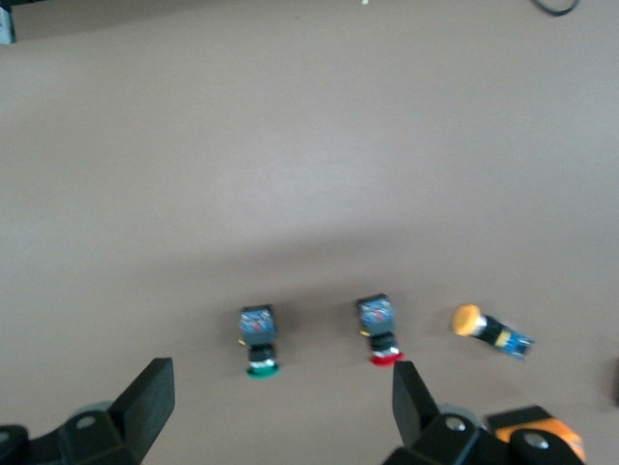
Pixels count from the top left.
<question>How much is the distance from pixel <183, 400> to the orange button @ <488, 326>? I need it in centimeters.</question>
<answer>Somewhere around 37.2 cm.</answer>
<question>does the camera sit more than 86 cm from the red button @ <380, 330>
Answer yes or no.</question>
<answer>No</answer>
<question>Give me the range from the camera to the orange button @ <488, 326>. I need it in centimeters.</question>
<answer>Looks like 42.4 cm.</answer>
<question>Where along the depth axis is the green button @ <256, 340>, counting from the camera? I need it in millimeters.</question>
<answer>I'd estimate 422 mm.</answer>
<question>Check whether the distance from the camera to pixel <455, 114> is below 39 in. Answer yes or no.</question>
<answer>Yes</answer>
